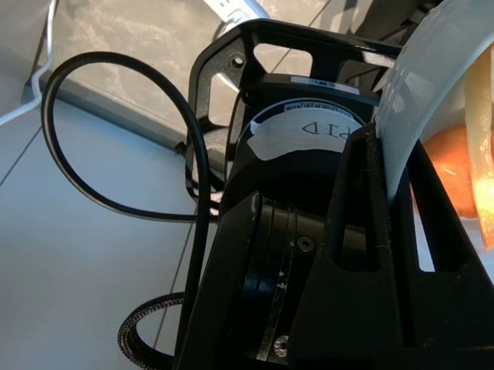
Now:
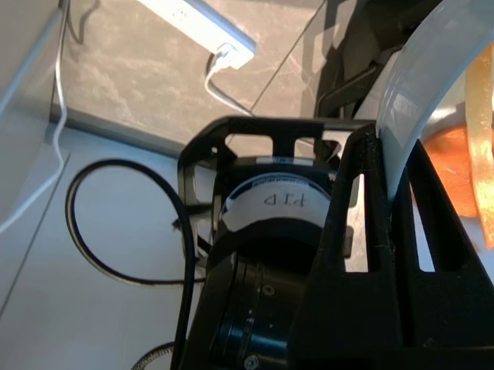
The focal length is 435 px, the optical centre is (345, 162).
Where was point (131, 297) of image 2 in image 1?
[93, 281]
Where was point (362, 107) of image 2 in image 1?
[387, 73]
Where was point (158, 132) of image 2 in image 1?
[148, 112]
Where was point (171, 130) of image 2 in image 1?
[163, 112]
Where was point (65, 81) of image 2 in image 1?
[56, 37]
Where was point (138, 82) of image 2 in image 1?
[136, 50]
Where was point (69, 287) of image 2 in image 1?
[21, 259]
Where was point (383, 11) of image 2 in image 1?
out of view
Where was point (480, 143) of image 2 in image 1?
moved
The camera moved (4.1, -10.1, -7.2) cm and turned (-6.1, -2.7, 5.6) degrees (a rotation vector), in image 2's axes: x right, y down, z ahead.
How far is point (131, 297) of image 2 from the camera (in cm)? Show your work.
In image 1: (93, 281)
Lens distortion: small
Without the rotation = (93, 281) rotated by (6.1, 2.7, -5.6) degrees = (135, 252)
Shift in y = 252 - 297 = -45 px
Pixels from centre = 252 - 162 = 90 px
Depth = (focal length * move down - pixels from centre * move ahead) / shift = (435 * (-10.1) - 90 * (-7.2)) / (-45) = (-4393.5 - (-648)) / (-45) = -3745.5 / (-45) = 83.2 cm
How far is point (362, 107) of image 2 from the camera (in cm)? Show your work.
In image 1: (387, 73)
Lens distortion: small
Without the rotation = (387, 73) rotated by (6.1, 2.7, -5.6) degrees = (398, 18)
Shift in y = 18 - 107 = -89 px
Pixels from centre = 18 - 162 = -144 px
Depth = (focal length * move down - pixels from centre * move ahead) / shift = (435 * (-10.1) - (-144) * (-7.2)) / (-89) = (-4393.5 - 1036.8) / (-89) = -5430.3 / (-89) = 61.0 cm
